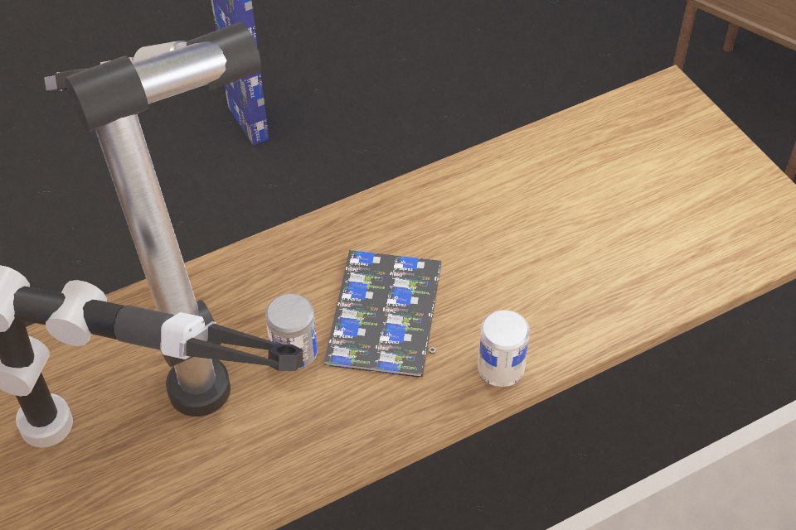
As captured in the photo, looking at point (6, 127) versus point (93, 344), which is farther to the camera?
point (6, 127)

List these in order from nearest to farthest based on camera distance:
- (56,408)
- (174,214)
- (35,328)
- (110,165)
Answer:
(110,165), (56,408), (35,328), (174,214)

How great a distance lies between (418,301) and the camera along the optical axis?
6.580 feet

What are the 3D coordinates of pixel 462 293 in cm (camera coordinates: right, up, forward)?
(10.6, -4.7, 202.8)

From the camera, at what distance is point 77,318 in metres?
1.61

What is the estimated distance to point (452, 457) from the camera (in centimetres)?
283.3

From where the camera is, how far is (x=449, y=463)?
2824mm

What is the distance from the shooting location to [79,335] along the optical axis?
162.1 centimetres

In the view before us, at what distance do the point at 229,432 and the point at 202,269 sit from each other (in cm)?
32.3

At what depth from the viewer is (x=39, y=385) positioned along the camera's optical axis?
1767mm

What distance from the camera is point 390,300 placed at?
200.7 centimetres

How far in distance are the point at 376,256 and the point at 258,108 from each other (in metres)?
1.40

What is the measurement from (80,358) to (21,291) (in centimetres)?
36.3

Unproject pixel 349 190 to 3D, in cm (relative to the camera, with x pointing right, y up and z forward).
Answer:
(-13.2, 20.2, 334.5)

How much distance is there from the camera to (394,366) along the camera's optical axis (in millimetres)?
1927

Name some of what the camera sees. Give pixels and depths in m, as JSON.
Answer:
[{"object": "can", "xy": [293, 325], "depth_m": 1.855}, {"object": "book", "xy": [384, 314], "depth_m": 1.989}]

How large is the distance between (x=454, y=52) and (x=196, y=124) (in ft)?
2.63

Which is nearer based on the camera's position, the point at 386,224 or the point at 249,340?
the point at 249,340
